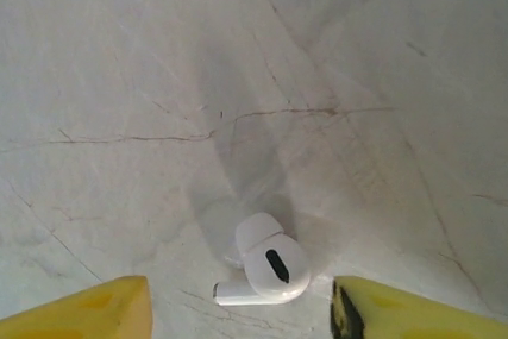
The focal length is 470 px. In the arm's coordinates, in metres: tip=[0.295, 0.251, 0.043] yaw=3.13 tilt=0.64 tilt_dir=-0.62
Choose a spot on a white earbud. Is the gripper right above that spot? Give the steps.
White earbud: pixel (276, 265)
Going straight down, the gripper lands at: (292, 258)
Error right in the image ≈ -0.003 m
Error up in the image ≈ -0.002 m
Image right, in the arm's axes = (cos(yaw), sin(yaw)) = (cos(3.13), sin(3.13)) = (-1.000, 0.012)
Image up, in the arm's axes = (-sin(yaw), cos(yaw)) = (-0.012, -1.000)
Move = error right · image right + error up · image up = -0.003 · (-1.000, 0.012) + (-0.002) · (-0.012, -1.000) = (0.003, 0.002) m
Goal = tip + move = (0.295, 0.251) + (0.003, 0.002) = (0.298, 0.253) m
Length of the move = √(0.003² + 0.002²) = 0.004 m
Lined up (within 0.02 m)? 0.004 < 0.02, so yes
